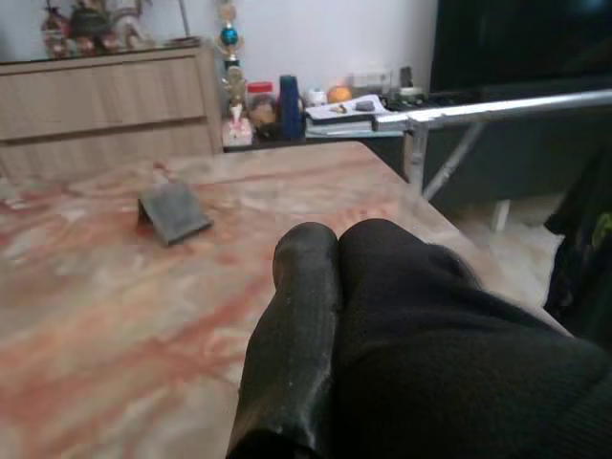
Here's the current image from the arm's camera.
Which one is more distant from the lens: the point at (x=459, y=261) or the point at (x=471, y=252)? The point at (x=471, y=252)
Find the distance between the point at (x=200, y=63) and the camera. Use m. 0.929 m
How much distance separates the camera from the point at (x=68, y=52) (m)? 0.926 m
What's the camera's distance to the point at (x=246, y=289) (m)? 0.334 m
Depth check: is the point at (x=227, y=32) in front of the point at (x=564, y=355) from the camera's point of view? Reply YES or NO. NO
